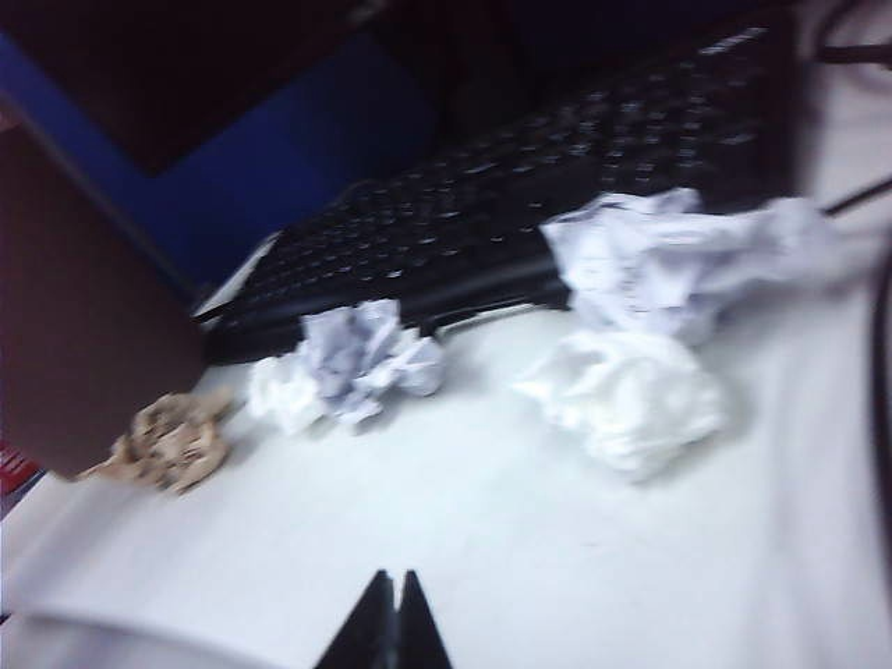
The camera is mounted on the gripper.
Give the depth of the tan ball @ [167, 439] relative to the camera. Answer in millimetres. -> approx. 367 mm
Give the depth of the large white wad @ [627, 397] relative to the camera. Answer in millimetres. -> approx. 182 mm
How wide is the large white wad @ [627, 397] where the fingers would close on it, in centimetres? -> approx. 4.6 cm
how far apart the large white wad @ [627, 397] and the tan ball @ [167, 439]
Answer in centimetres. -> approx. 28.7 cm
